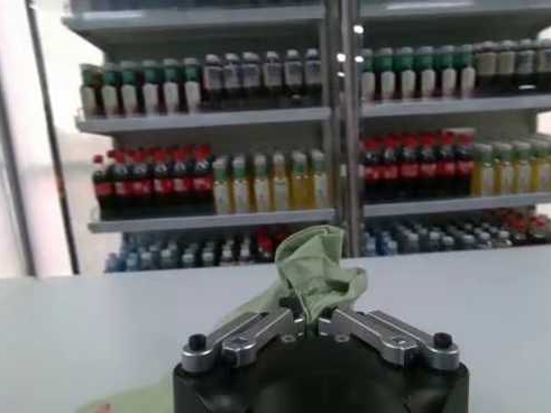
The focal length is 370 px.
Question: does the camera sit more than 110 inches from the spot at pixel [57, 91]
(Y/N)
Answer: N.

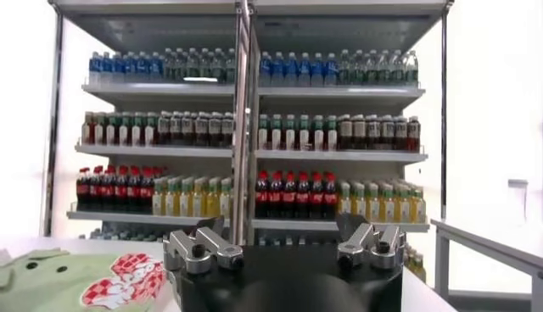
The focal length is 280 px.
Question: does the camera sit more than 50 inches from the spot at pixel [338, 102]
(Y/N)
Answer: Y.

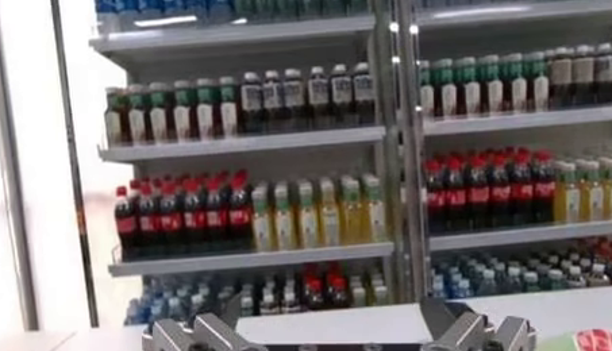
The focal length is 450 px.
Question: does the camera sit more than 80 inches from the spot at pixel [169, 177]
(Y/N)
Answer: N.

